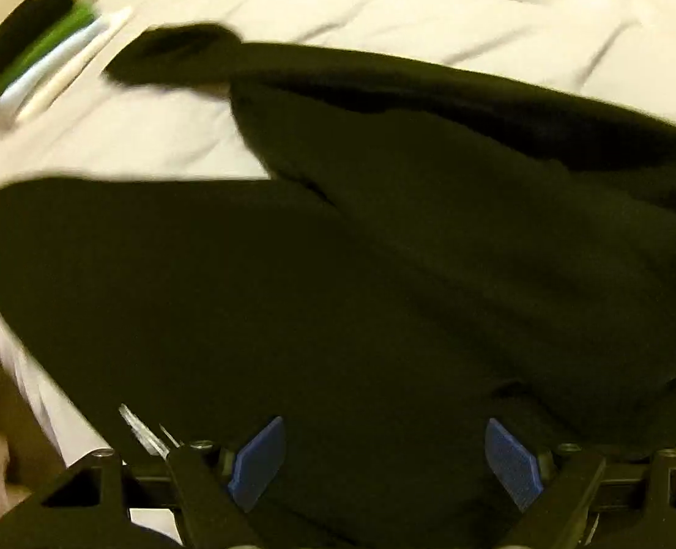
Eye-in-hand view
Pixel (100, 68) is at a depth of 72.5 centimetres.
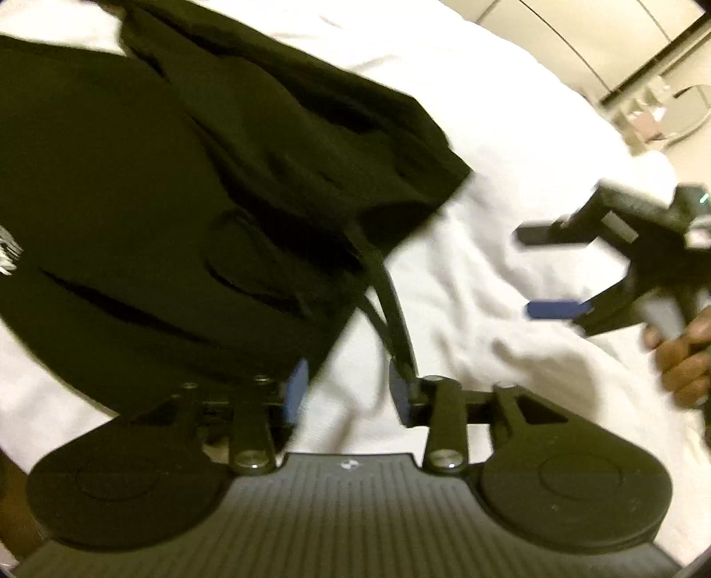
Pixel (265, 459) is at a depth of 6.2 centimetres.
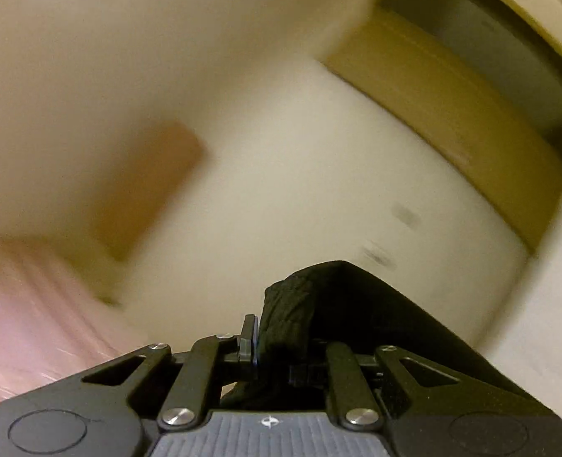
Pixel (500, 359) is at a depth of 80.5 centimetres.
